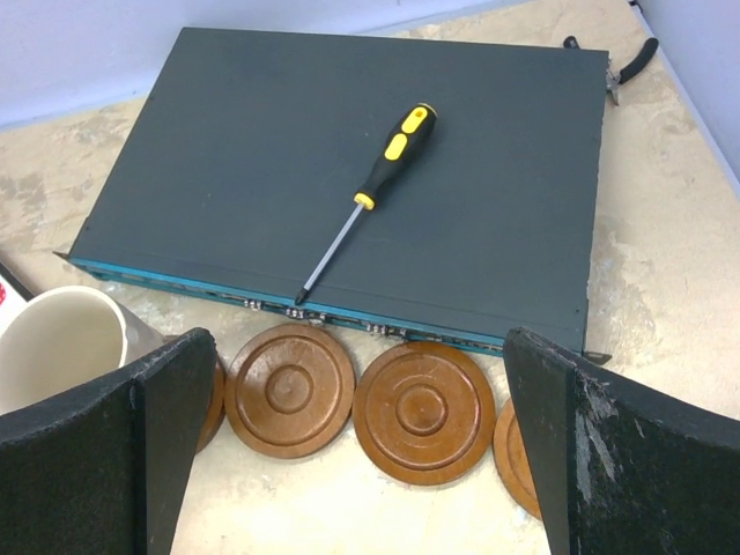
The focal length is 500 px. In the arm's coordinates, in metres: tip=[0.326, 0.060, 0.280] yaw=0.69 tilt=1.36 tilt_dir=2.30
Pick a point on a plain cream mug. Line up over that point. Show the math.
Plain cream mug: at (74, 335)
Spot straight below the gripper: (426, 456)
Offset right in the picture ≈ -0.222 m
Offset up in the picture ≈ 0.068 m
Picture right, in the arm's axes = (cos(yaw), sin(yaw)) = (cos(0.69), sin(0.69)) = (0.771, 0.637)
Picture up, in the arm's axes = (-sin(yaw), cos(yaw)) = (-0.637, 0.771)
Move = offset right × picture right + offset up × picture up = -0.222 × (0.771, 0.637) + 0.068 × (-0.637, 0.771) = (-0.214, -0.089) m
Goal = tip + move = (0.326, 0.060) + (-0.214, -0.089) = (0.112, -0.029) m
Distance to move = √((-0.214)² + (-0.089)²) = 0.232 m
Lined up before moving (within 0.02 m)? 0.232 ≥ 0.02, so no
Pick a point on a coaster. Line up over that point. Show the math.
Coaster: at (424, 398)
Spot straight below the gripper: (426, 456)
Offset right in the picture ≈ 0.001 m
Offset up in the picture ≈ 0.044 m
Picture right, in the arm's axes = (cos(yaw), sin(yaw)) = (cos(0.69), sin(0.69)) = (0.771, 0.637)
Picture up, in the arm's axes = (-sin(yaw), cos(yaw)) = (-0.637, 0.771)
Move = offset right × picture right + offset up × picture up = 0.001 × (0.771, 0.637) + 0.044 × (-0.637, 0.771) = (-0.027, 0.035) m
Goal = tip + move = (0.326, 0.060) + (-0.027, 0.035) = (0.299, 0.095) m
Distance to move = √((-0.027)² + 0.035²) = 0.044 m
Lined up before moving (within 0.02 m)? 0.044 ≥ 0.02, so no
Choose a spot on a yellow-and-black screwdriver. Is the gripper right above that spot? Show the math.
Yellow-and-black screwdriver: at (411, 133)
Spot straight below the gripper: (426, 456)
Offset right in the picture ≈ 0.008 m (measured in the arm's xy plane; from this camera angle, the point appears left of the landing spot)
Offset up in the picture ≈ 0.244 m
Picture right, in the arm's axes = (cos(yaw), sin(yaw)) = (cos(0.69), sin(0.69)) = (0.771, 0.637)
Picture up, in the arm's axes = (-sin(yaw), cos(yaw)) = (-0.637, 0.771)
Move = offset right × picture right + offset up × picture up = 0.008 × (0.771, 0.637) + 0.244 × (-0.637, 0.771) = (-0.149, 0.193) m
Goal = tip + move = (0.326, 0.060) + (-0.149, 0.193) = (0.177, 0.253) m
Distance to move = √((-0.149)² + 0.193²) = 0.244 m
Lined up (within 0.02 m)? 0.244 ≥ 0.02, so no
